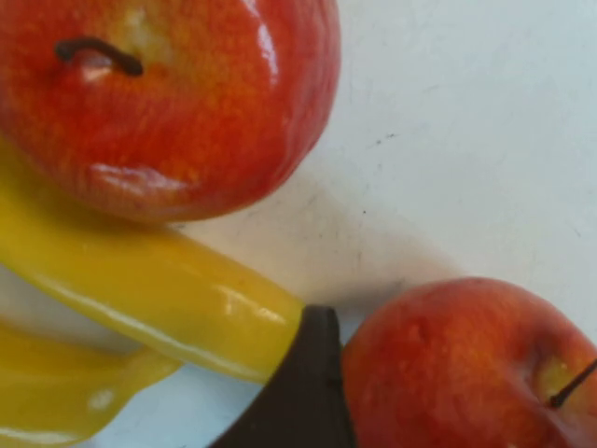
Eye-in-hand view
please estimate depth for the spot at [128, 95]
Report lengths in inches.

4.2in

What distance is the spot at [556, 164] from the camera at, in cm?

17.2cm

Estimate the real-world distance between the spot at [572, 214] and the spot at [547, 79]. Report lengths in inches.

1.7in

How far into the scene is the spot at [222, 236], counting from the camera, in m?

0.188m

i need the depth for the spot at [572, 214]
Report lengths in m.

0.177m

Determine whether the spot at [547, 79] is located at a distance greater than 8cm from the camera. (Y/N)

Y

